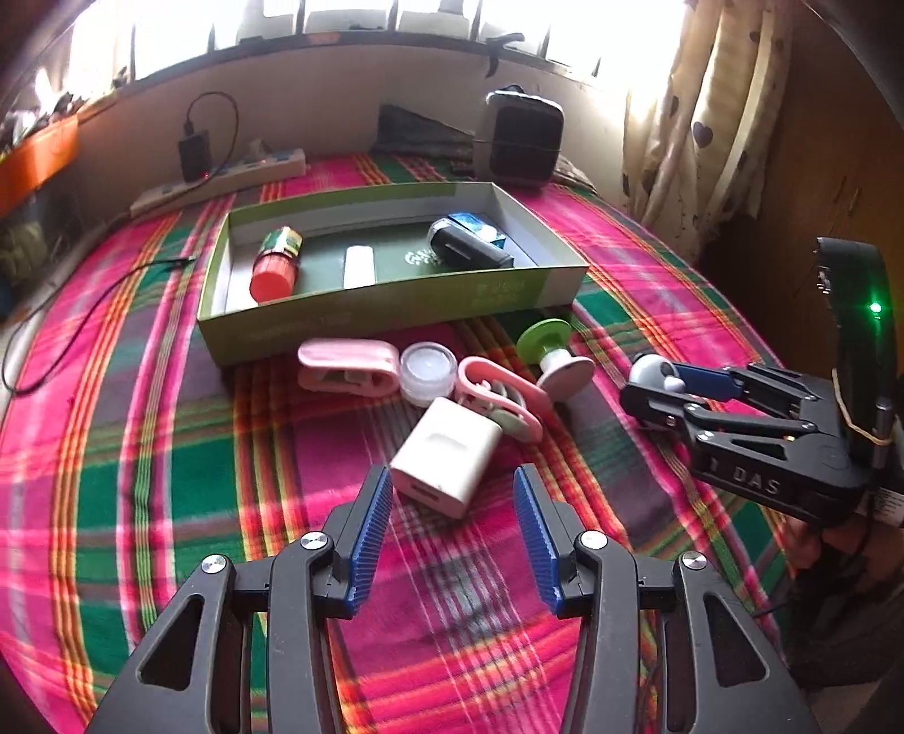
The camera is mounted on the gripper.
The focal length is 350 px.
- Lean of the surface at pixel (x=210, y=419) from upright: 90°
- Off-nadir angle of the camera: 43°
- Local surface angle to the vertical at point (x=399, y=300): 2°
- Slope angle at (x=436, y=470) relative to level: 4°
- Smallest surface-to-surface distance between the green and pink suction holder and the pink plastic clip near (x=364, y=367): 6.4 centimetres
